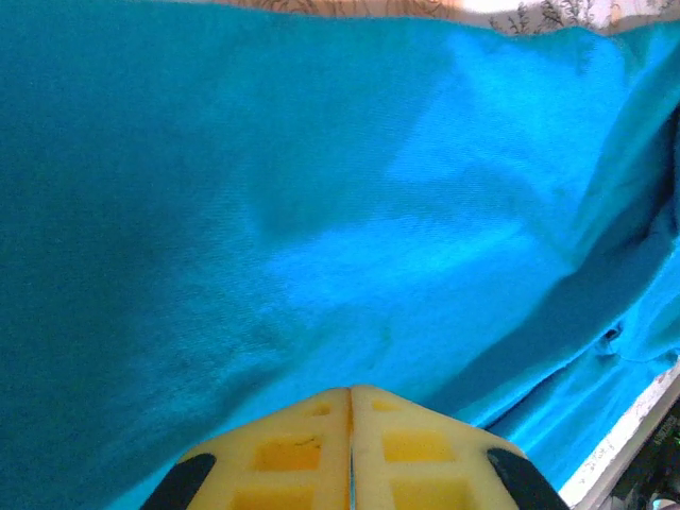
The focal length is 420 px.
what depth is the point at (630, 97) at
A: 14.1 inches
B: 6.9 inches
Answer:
B
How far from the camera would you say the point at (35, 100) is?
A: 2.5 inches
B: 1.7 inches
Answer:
A
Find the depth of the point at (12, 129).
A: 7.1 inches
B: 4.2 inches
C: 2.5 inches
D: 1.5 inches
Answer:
C
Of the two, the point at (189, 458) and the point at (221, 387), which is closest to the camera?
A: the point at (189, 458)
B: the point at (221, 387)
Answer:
A
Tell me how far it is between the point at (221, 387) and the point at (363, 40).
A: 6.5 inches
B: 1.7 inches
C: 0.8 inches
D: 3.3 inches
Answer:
D
